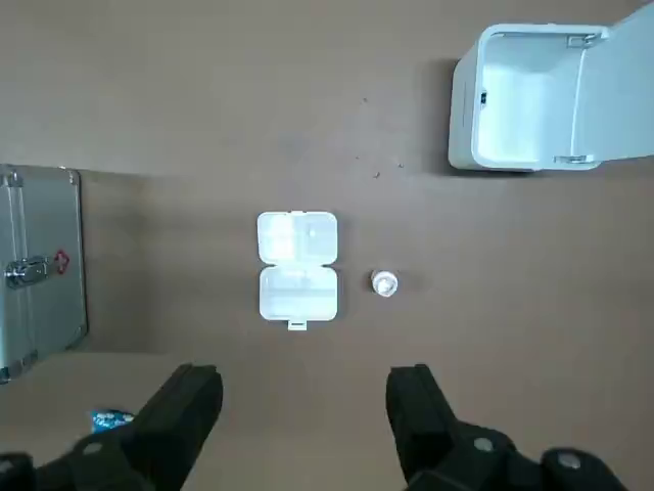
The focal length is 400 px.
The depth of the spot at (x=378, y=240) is 56.9 cm.
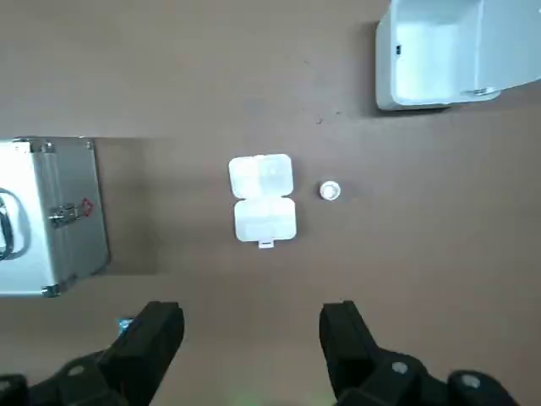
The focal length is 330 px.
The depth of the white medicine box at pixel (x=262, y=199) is 59.6 cm.
